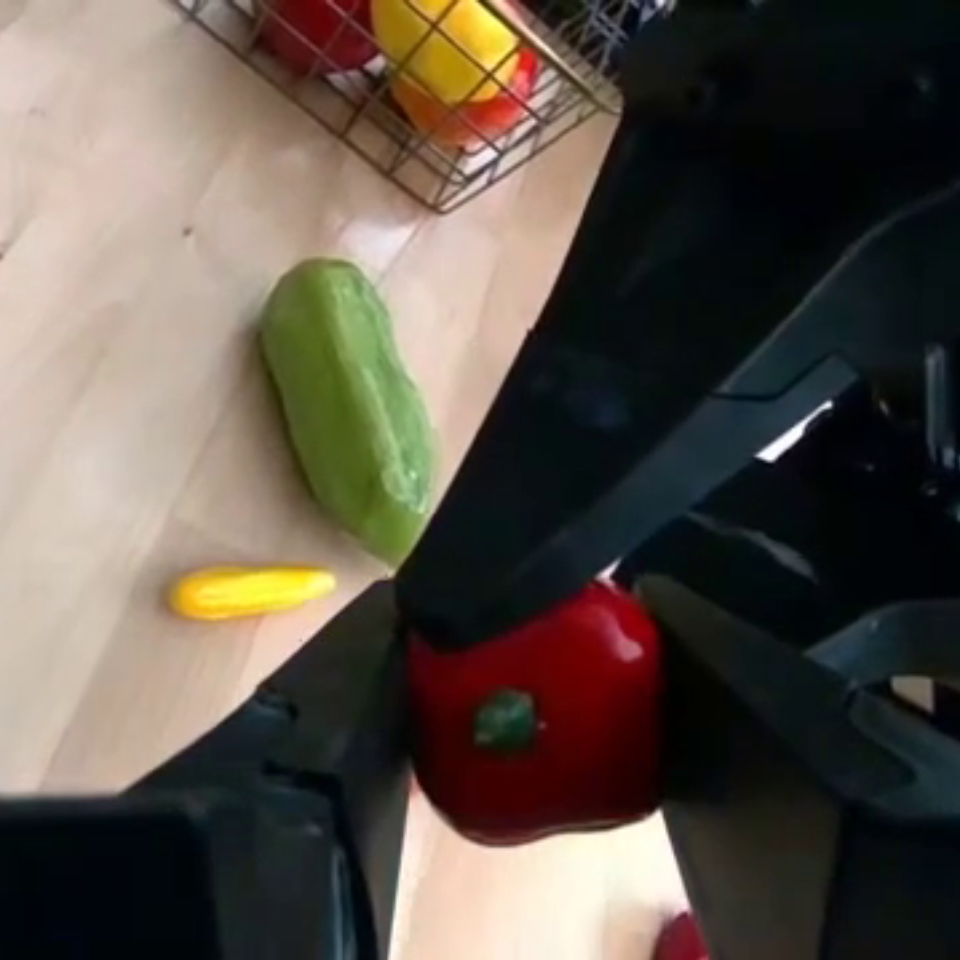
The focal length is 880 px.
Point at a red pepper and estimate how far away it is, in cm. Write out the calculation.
Pixel: (533, 704)
Edge pixels: (413, 740), (662, 693)
Apparent span = √((662 - 413)² + (740 - 693)²) = 253 px
Actual span ≈ 2.6 cm
Depth = focal length × actual span / apparent span = 880 × 2.6 / 253 = 9.0 cm
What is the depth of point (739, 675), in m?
0.080
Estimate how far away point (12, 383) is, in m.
0.305
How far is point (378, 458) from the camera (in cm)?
33.0
